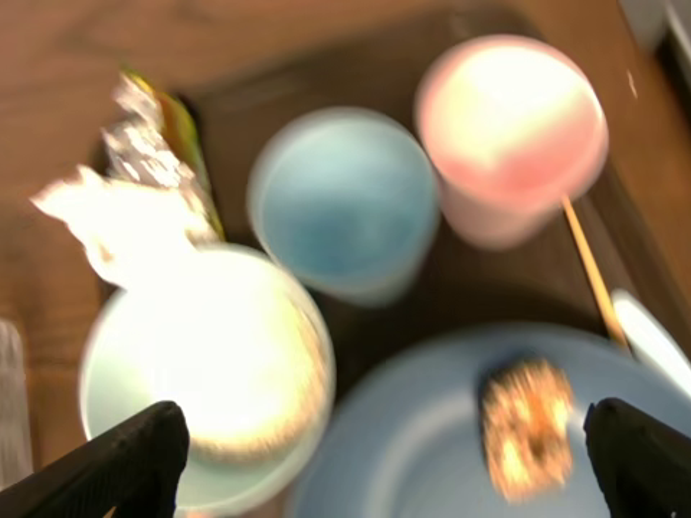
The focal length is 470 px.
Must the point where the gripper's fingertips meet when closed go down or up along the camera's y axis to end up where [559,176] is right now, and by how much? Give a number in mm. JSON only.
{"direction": "up", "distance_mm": 69}

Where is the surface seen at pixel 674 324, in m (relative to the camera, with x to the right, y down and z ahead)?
(0.173, 0.035, 0.230)

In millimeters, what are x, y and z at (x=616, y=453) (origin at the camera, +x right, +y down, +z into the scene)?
(50, 36, 81)

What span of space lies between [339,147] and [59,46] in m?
0.284

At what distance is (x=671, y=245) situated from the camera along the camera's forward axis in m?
0.246

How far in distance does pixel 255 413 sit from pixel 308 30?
0.842 feet

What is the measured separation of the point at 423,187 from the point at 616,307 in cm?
13.1

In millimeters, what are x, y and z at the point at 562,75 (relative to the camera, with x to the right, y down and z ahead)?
(94, -80, 194)

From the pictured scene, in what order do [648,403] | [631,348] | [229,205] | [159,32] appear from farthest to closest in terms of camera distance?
[159,32] → [229,205] → [631,348] → [648,403]

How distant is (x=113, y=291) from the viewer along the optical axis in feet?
0.980

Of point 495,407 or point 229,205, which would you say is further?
point 229,205

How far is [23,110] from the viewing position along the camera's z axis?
0.355 metres

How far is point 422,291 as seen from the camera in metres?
0.260

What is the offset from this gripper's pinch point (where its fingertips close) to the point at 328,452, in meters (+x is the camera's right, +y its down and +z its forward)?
(-0.015, 0.050, 0.109)

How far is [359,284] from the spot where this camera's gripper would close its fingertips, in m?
0.093

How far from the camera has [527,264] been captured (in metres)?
0.254

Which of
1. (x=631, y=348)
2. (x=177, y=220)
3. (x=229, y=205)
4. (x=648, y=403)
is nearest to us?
(x=648, y=403)

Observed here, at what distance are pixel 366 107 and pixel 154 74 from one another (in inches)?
6.22

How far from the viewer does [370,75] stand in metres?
0.309

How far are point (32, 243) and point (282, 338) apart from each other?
189mm

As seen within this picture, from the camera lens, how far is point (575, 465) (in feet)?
0.718

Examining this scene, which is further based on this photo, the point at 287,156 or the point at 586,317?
the point at 586,317

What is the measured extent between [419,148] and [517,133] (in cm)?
6.7

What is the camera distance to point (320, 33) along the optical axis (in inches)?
12.99

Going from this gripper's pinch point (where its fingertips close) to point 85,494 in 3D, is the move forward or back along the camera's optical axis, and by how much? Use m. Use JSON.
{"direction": "back", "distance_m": 0.026}

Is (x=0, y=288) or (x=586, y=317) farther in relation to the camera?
(x=0, y=288)

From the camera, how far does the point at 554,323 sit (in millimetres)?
241
